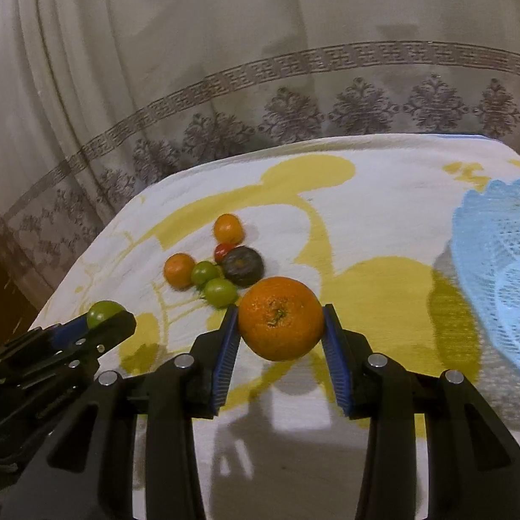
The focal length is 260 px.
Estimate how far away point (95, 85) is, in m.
0.390
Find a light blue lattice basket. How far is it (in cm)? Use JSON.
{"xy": [501, 283], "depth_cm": 15.8}
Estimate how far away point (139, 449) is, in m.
0.139
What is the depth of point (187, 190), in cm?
44.2
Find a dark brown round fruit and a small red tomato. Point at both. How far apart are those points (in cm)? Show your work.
Dark brown round fruit: at (242, 264), depth ≈ 24.8 cm
Small red tomato: at (223, 247), depth ≈ 27.6 cm
Offset across the image ≈ 3.0 cm
Depth offset = 27.6 − 24.8 = 2.8 cm
Total distance = √(offset across the image² + depth offset²) = √(3.0² + 2.8²) = 4.1 cm
